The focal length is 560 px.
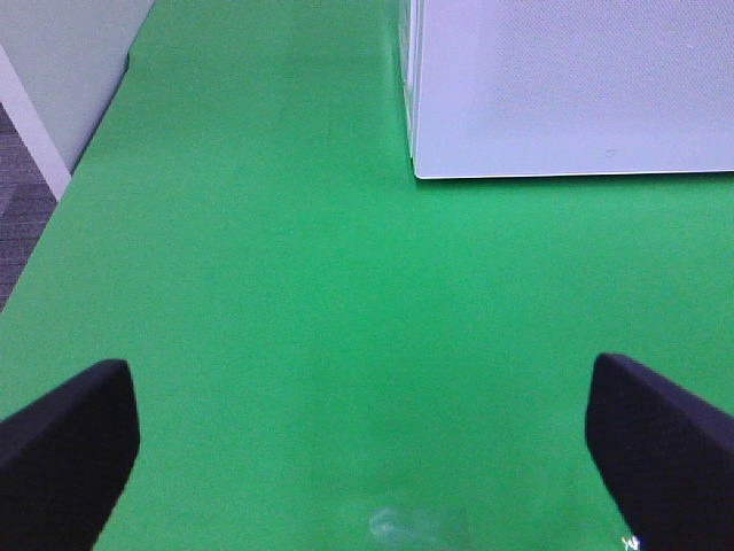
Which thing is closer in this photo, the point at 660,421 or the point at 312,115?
the point at 660,421

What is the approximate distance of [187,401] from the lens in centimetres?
40.2

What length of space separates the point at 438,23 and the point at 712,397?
327 mm

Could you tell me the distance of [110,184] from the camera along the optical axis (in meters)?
0.573

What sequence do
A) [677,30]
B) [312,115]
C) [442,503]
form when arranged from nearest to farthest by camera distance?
[442,503] → [677,30] → [312,115]

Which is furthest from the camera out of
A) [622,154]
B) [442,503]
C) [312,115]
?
[312,115]

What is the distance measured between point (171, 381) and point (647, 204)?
43.5 cm

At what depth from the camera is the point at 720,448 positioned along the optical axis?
0.271 feet

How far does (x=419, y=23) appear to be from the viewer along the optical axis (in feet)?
1.421

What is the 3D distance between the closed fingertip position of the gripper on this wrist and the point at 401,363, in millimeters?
303

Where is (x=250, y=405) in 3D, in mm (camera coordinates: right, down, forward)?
(-80, 109, 399)

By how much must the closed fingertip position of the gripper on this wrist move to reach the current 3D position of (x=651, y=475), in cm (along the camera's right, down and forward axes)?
(5.0, 0.7, -2.1)

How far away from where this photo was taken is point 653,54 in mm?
447

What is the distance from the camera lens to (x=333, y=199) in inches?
21.49

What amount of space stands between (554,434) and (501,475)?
4.8 centimetres

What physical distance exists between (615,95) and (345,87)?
0.315 meters

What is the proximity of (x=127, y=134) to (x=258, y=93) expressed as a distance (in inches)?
6.09

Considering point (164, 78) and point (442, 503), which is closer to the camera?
point (442, 503)

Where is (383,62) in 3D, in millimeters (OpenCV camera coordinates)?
(24, -236, 713)

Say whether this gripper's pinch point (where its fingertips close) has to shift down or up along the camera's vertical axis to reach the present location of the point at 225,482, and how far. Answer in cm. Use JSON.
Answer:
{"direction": "down", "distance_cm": 11.6}

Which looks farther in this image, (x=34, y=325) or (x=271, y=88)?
(x=271, y=88)

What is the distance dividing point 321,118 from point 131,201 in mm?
221

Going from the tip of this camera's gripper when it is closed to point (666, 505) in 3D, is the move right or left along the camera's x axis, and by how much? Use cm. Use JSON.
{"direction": "right", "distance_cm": 5.1}

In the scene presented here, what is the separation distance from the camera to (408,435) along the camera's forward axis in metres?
0.380

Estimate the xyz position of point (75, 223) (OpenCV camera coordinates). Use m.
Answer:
(-0.271, -0.025, 0.535)

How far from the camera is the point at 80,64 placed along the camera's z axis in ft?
2.095

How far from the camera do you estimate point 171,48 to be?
29.82 inches
